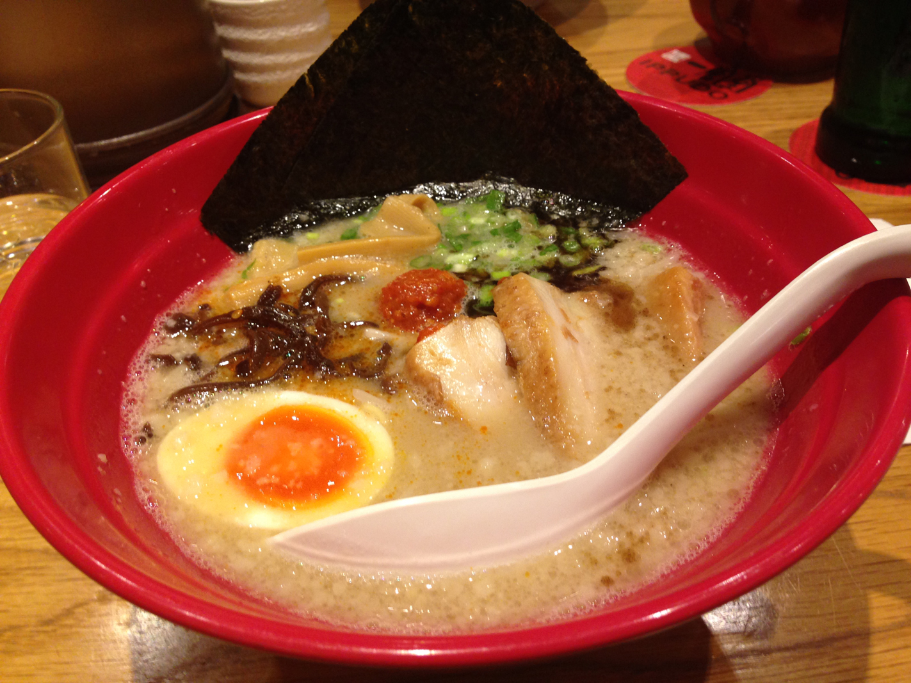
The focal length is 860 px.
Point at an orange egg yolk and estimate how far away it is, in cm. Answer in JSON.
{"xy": [296, 454], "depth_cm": 19.7}
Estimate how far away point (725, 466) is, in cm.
19.5
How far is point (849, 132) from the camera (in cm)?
27.9
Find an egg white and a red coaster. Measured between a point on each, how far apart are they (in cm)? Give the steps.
Egg white: at (228, 498), depth ≈ 19.2 cm
Red coaster: at (693, 79), depth ≈ 35.5 cm
Offset in the image plane ≈ 20.6 cm
Depth offset = 35.5 − 19.2 = 16.3 cm
Straight-line distance = √(offset in the image plane² + depth offset²) = √(20.6² + 16.3²) = 26.3 cm
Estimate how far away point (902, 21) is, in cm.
24.6
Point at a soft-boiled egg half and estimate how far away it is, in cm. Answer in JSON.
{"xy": [277, 459], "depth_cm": 19.6}
